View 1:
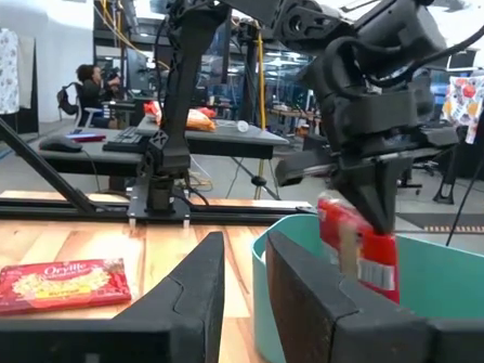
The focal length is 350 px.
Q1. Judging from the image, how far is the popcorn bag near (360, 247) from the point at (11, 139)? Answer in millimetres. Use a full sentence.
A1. The real-world distance between the popcorn bag near (360, 247) and the point at (11, 139) is approximately 597 millimetres.

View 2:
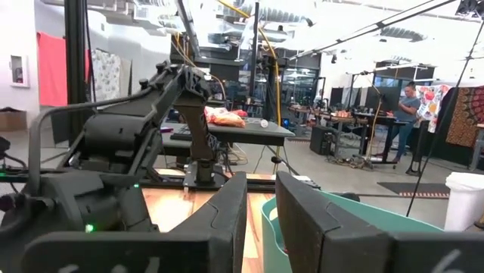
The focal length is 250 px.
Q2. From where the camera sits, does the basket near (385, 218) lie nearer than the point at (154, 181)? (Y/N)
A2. Y.

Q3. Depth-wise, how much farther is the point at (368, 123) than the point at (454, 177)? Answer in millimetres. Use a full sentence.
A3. Subtracting the depth of the point at (454, 177) from that of the point at (368, 123) gives 2228 millimetres.

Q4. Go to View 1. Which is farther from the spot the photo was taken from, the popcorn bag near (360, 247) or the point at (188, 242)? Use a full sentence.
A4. Between the point at (188, 242) and the popcorn bag near (360, 247), the one that lies farther from the camera is the point at (188, 242).

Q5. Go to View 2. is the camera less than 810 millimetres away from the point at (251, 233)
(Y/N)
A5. Y.

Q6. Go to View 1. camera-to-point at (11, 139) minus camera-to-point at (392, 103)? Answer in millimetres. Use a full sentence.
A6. Measured from the camera, the point at (11, 139) sits behind the point at (392, 103) by 269 millimetres.

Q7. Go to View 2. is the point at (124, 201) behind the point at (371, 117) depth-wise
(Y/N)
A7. N.

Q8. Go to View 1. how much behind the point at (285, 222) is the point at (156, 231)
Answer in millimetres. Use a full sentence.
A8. The additional distance from the camera to the point at (156, 231), beyond the point at (285, 222), is 210 millimetres.

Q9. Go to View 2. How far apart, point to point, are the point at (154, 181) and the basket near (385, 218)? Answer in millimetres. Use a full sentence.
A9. A straight line from the point at (154, 181) to the basket near (385, 218) would be 586 millimetres long.

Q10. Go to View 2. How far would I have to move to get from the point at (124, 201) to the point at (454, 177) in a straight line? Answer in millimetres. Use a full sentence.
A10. Measured point to point, the point at (124, 201) and the point at (454, 177) are 2687 millimetres apart.

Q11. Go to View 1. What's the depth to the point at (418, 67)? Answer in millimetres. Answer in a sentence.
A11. The camera's distance to the point at (418, 67) comes out to 345 millimetres.

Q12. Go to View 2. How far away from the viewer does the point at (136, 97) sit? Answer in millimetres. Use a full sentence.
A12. The range from the camera to the point at (136, 97) is 319 millimetres.

